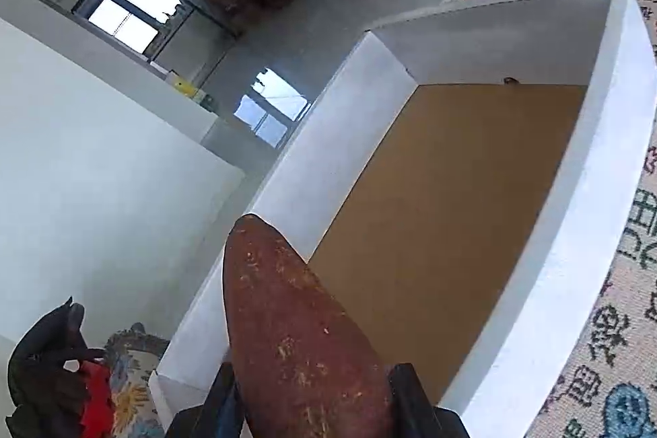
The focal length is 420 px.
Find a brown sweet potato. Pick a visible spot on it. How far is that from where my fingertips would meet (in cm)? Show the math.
Where the fingertips would meet: pixel (317, 382), depth ≈ 12.9 cm
Brown sweet potato: pixel (309, 374), depth ≈ 10.2 cm
Forward = object depth - fingertip depth = 10.2 - 12.9 = -2.7 cm
Right of the fingertips ≈ -0.2 cm
Down from the fingertips ≈ -1.0 cm
Distance = √(forward² + right² + down²) = √((-2.7)² + (-0.2)² + (-1.0)²) = 2.9 cm
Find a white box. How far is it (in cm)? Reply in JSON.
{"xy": [362, 101], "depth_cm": 43.4}
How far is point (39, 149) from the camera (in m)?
1.518
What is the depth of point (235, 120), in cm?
274.1
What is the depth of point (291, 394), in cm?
9.9
